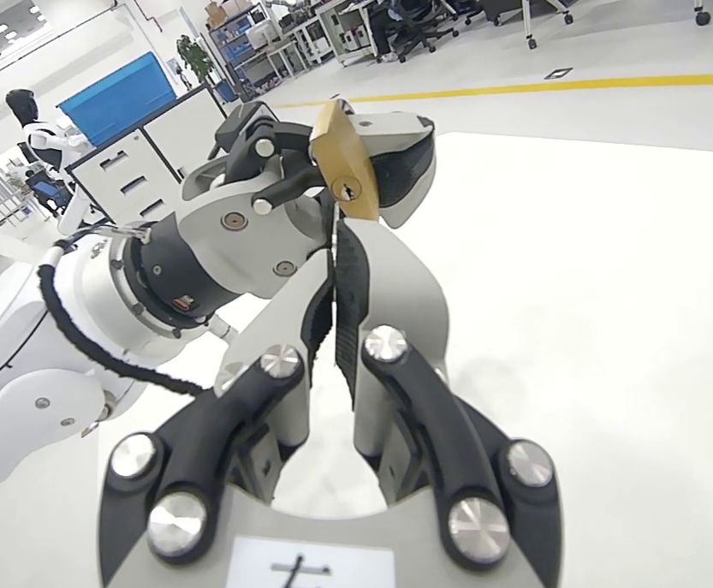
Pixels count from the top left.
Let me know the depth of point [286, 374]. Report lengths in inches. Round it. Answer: 4 in
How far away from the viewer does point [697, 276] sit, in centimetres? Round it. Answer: 28 cm
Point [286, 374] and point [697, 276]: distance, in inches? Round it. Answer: 12 in
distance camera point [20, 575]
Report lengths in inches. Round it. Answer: 55 in
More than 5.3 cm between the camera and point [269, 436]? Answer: Yes
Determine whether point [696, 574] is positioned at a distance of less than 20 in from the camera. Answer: Yes
